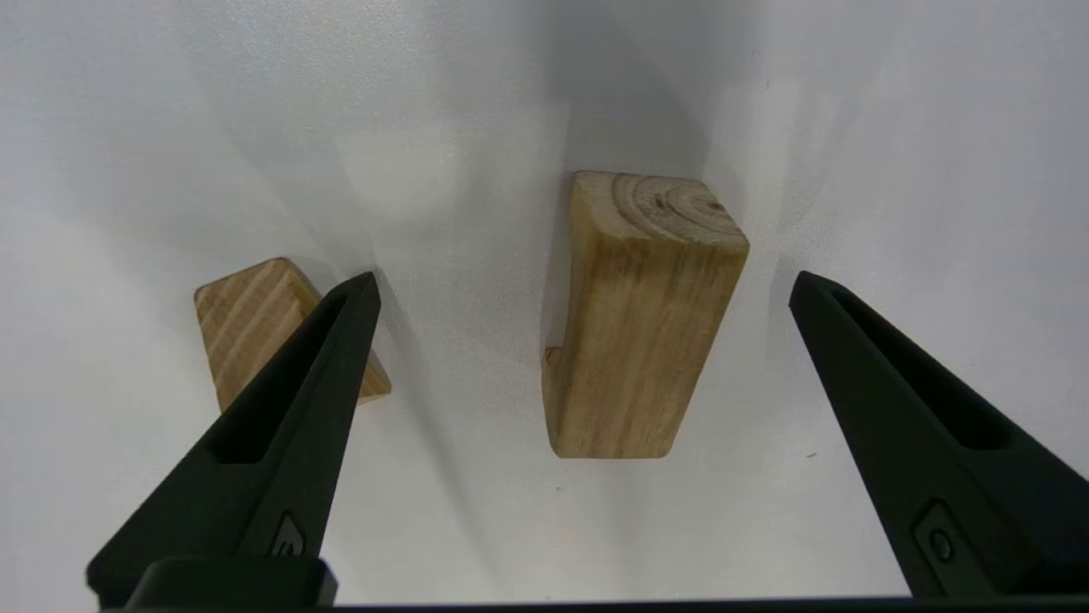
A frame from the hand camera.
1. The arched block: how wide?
3.0cm.
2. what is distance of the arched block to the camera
10.7cm.
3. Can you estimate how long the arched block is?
6.6cm.
